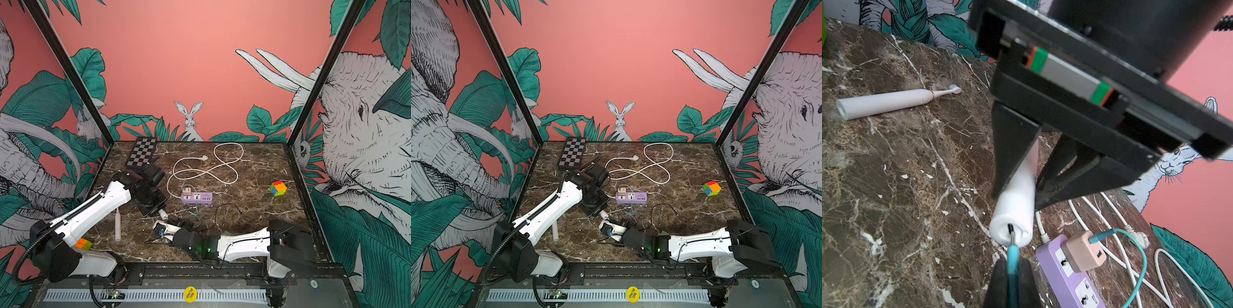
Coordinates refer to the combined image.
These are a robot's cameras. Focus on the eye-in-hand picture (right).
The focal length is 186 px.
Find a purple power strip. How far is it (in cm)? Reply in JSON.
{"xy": [1077, 284], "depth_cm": 26.1}
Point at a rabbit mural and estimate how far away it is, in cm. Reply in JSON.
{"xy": [1172, 162], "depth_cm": 52.5}
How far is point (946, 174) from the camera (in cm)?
28.0
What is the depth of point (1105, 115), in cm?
6.4
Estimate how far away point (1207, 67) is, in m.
0.455
